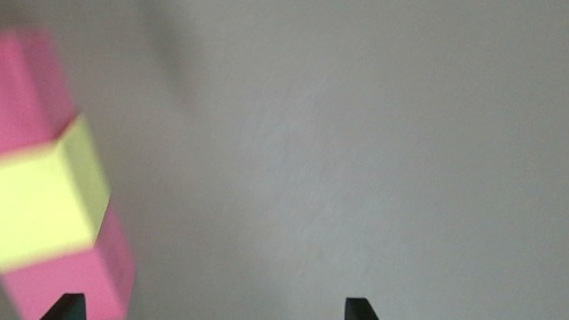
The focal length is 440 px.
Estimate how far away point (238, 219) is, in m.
0.33
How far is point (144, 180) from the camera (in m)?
0.31
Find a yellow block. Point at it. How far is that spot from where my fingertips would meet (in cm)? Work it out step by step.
Where the fingertips would meet: pixel (216, 319), depth ≈ 16.4 cm
Yellow block: pixel (34, 202), depth ≈ 24.2 cm
Forward = object depth − fingertip depth = 24.2 − 16.4 = 7.8 cm
Right of the fingertips ≈ -10.6 cm
Down from the fingertips ≈ -3.5 cm
Distance = √(forward² + right² + down²) = √(7.8² + (-10.6)² + (-3.5)²) = 13.6 cm
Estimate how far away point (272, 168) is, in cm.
32.1
